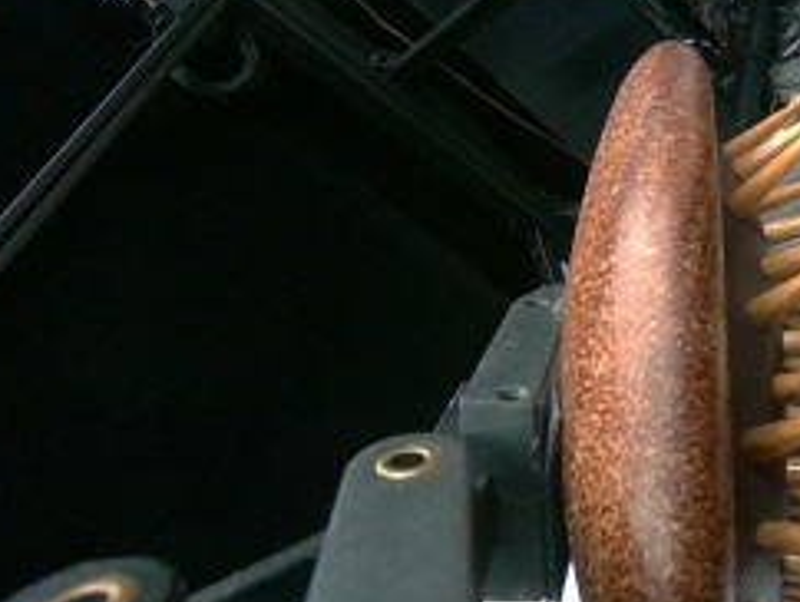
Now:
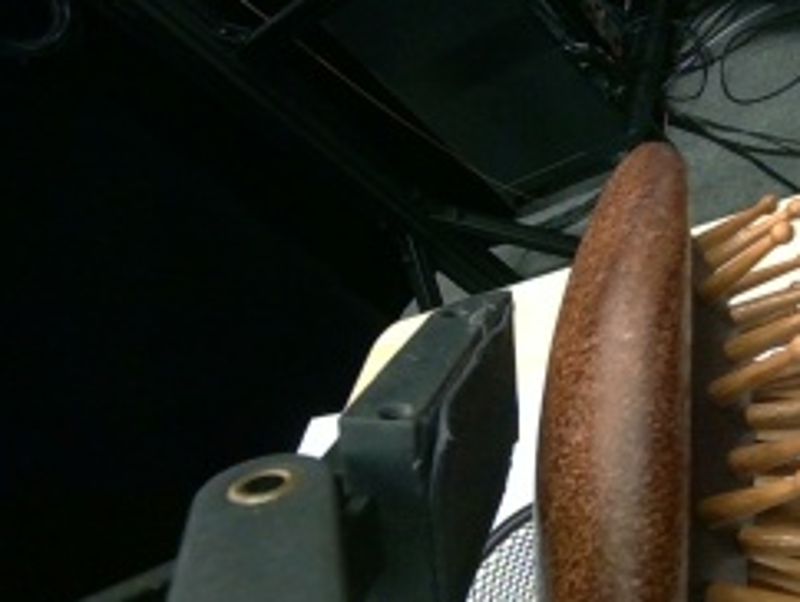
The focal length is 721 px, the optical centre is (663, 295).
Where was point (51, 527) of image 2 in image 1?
[265, 492]
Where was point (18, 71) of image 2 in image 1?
[220, 108]
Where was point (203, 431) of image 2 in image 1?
[373, 412]
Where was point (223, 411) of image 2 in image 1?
[387, 394]
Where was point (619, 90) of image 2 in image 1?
[727, 82]
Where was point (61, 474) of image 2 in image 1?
[269, 449]
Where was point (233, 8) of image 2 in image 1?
[382, 36]
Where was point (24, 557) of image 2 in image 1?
[248, 516]
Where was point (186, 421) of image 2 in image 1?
[359, 403]
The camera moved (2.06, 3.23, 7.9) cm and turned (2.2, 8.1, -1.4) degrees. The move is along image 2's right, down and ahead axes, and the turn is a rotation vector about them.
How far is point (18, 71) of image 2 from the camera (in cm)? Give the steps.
In image 1: (220, 108)
Lens distortion: small
With the camera's turn undone = (220, 108) rotated by (-2.2, -8.1, 1.4) degrees = (76, 106)
Parallax in x = 76 - 18 = 58 px
Pixels from centre = 76 - 663 = -587 px
Depth = (focal length * move right - pixels from centre * move ahead) / parallax = (721 * 2.06 - (-587) * 7.9) / 58 = (1485.26 - (-4637.3)) / 58 = 6122.56 / 58 = 105.6 cm
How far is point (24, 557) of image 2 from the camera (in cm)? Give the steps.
In image 1: (248, 516)
Lens distortion: small
With the camera's turn undone = (248, 516) rotated by (-2.2, -8.1, 1.4) degrees = (86, 558)
Parallax in x = 86 - 24 = 62 px
Pixels from centre = 86 - 663 = -577 px
Depth = (focal length * move right - pixels from centre * move ahead) / parallax = (721 * 2.06 - (-577) * 7.9) / 62 = (1485.26 - (-4558.3)) / 62 = 6043.56 / 62 = 97.5 cm
